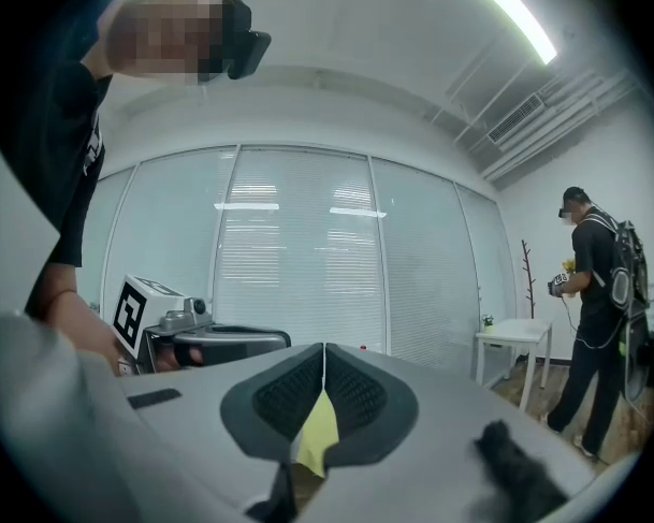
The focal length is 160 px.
point (251,276) distance from lens (metres)	0.94
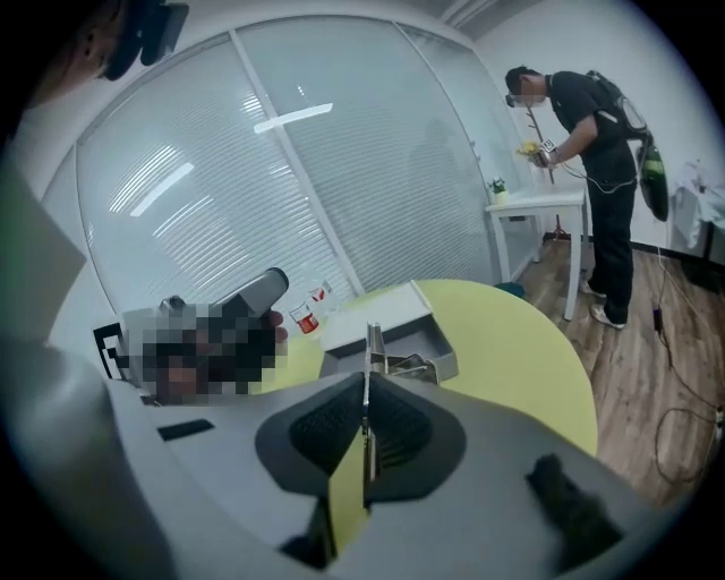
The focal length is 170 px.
point (465,236) distance from lens (metres)	0.99
